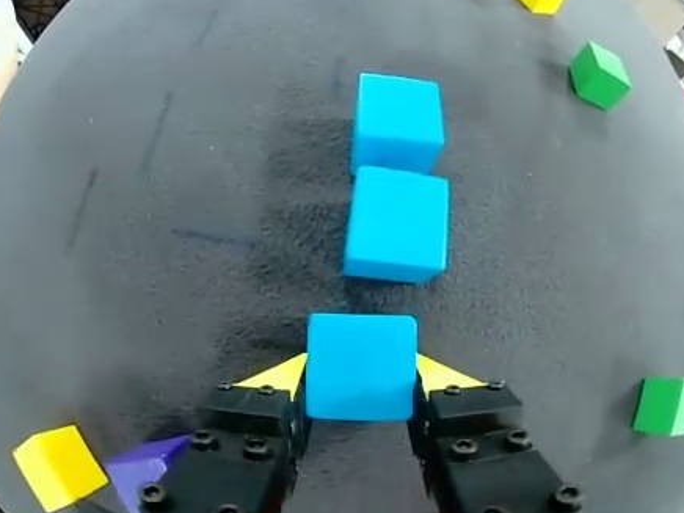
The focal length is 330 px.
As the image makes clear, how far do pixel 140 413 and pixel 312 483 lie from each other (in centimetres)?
7.4

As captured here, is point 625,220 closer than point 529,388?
No

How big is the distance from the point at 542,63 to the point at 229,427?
245 mm

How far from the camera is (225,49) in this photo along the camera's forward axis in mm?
147

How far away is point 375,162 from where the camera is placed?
11.7cm

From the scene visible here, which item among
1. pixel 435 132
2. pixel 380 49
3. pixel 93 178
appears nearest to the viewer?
pixel 435 132

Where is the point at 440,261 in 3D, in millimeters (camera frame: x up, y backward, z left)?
(-2, -95, -29)

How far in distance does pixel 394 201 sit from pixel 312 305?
48 millimetres

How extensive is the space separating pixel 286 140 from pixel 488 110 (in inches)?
4.03

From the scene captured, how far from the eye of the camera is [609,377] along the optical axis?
115mm

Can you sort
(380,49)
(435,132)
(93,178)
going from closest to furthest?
(435,132) → (93,178) → (380,49)

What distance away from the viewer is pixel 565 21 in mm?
178

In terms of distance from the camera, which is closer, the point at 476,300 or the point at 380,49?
the point at 476,300

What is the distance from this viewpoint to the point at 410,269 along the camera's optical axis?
99 millimetres

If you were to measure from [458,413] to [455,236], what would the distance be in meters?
0.08

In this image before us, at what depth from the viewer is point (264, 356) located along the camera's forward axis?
11.5cm

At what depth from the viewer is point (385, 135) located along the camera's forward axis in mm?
104

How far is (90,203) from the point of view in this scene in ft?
0.41

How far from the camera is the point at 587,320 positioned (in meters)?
0.12

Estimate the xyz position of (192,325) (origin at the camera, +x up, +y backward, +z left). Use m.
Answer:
(-0.027, -0.115, 0.057)

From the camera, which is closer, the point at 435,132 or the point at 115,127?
the point at 435,132

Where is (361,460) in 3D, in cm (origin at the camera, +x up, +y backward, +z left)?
(-7.7, -10.7, -0.6)
